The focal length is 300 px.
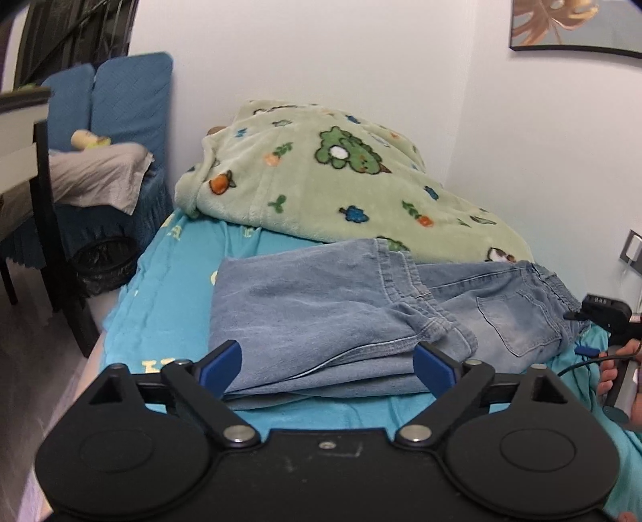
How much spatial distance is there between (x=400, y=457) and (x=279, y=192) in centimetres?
58.5

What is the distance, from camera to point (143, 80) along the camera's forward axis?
0.76 m

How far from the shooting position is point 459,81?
1037mm

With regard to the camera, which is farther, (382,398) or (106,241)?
(106,241)

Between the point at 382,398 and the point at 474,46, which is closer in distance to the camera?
the point at 382,398

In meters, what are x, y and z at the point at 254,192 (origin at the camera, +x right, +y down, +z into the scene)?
(-0.150, -0.173, 0.588)

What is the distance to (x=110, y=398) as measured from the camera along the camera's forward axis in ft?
0.24

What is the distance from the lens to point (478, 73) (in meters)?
0.95

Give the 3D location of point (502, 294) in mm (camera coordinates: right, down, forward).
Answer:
(322, 34, 487)

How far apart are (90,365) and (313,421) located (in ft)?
0.92

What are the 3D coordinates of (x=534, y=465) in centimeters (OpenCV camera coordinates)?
(4.2, 3.9, 4.1)

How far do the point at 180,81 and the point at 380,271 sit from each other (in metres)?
1.07

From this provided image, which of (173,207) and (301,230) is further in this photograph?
(173,207)

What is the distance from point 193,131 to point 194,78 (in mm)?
216

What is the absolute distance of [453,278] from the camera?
47.3cm

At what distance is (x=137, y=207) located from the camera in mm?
691

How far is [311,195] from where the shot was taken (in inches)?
23.49

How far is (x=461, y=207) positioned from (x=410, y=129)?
55.6 cm

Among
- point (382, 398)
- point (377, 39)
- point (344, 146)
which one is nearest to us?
point (382, 398)

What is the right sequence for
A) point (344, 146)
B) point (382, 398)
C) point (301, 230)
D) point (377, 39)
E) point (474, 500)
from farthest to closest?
point (377, 39)
point (344, 146)
point (301, 230)
point (382, 398)
point (474, 500)

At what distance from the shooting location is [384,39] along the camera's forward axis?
2.983ft

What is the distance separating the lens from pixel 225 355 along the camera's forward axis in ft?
0.39

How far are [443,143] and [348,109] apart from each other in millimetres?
464
